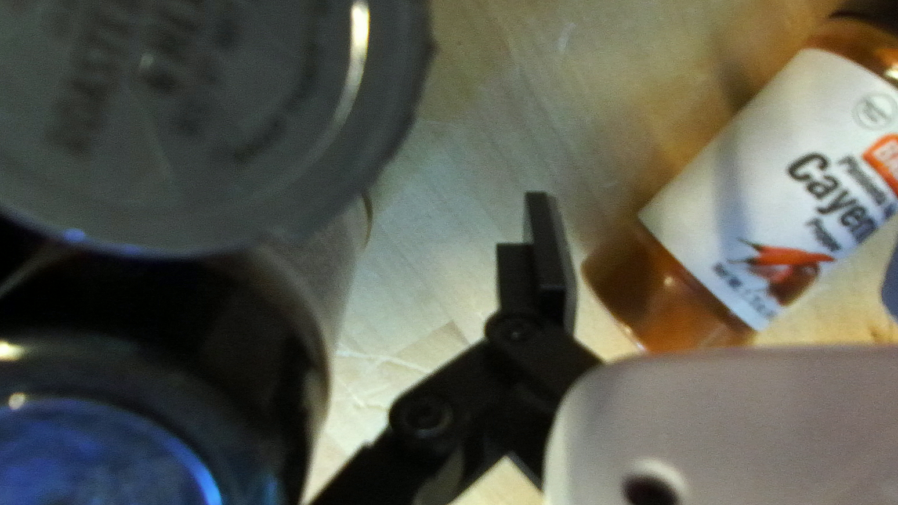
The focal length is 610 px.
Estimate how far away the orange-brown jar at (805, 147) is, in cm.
14.1
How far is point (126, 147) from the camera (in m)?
0.049
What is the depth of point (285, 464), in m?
0.067
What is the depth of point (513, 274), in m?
0.144
